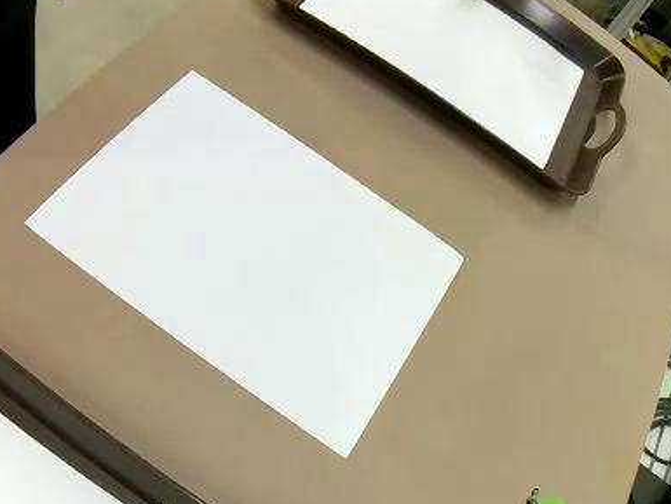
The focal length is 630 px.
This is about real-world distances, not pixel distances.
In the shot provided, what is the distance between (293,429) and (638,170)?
0.530m

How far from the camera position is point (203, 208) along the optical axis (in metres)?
0.490

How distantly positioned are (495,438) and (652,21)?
265.5 cm

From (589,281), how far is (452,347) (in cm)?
18.4

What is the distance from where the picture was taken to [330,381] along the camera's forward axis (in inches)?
17.90

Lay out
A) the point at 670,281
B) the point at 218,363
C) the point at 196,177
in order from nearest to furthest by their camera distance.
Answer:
the point at 218,363 < the point at 196,177 < the point at 670,281

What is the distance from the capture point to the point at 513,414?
0.490 metres

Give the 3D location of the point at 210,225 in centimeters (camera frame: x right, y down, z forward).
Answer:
(-9.8, -2.1, 48.5)

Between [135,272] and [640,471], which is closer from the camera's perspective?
[135,272]

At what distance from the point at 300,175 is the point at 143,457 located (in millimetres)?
266

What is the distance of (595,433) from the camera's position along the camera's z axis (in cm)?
50.7

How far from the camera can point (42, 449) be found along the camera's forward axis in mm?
363

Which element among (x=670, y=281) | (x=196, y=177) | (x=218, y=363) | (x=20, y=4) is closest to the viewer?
(x=218, y=363)

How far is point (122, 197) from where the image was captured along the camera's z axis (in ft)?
1.552

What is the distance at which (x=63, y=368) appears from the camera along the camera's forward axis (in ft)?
1.309

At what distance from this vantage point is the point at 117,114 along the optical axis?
20.01 inches

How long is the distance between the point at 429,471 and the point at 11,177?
0.399 metres

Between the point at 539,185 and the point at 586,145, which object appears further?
the point at 586,145

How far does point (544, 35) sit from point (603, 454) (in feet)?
1.700

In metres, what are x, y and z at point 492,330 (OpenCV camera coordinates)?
(0.133, 0.065, 0.520)

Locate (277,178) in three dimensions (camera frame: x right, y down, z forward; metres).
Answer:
(-0.048, -0.062, 0.524)

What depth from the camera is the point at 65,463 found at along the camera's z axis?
1.195 ft

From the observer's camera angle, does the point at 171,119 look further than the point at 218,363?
Yes
